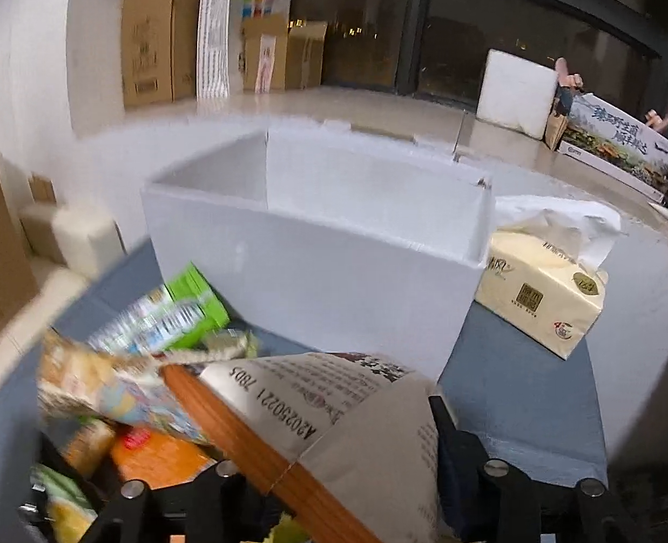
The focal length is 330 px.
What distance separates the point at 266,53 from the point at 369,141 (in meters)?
0.51

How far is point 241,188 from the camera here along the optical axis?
39.9cm

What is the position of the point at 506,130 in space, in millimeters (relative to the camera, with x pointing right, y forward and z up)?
(365, 612, 323)

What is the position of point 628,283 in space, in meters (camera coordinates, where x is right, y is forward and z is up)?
(0.438, 0.353, 0.001)

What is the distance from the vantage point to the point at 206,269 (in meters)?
0.27

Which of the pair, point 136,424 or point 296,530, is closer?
point 296,530

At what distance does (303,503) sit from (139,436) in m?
0.18

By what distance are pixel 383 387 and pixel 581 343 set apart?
328 mm

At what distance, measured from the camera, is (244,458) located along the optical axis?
0.06 metres

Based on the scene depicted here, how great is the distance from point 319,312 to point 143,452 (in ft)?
0.52

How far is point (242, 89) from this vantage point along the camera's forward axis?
0.76 meters

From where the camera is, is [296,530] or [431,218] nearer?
[296,530]

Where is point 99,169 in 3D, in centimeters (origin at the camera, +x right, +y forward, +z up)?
(-58.5, 65.2, 27.6)

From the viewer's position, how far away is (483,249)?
204 mm

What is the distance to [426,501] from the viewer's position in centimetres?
6.5

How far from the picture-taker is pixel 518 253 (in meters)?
0.28

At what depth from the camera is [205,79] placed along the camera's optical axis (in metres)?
0.71

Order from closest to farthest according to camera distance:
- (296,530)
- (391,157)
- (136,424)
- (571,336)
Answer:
1. (296,530)
2. (136,424)
3. (571,336)
4. (391,157)

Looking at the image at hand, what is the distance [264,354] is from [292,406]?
7.79 inches

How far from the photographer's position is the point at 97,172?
66.1 centimetres

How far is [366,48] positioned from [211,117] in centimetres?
59.4

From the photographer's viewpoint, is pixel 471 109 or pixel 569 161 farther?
pixel 471 109

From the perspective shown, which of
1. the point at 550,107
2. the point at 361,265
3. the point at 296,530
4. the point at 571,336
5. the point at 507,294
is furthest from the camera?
the point at 550,107
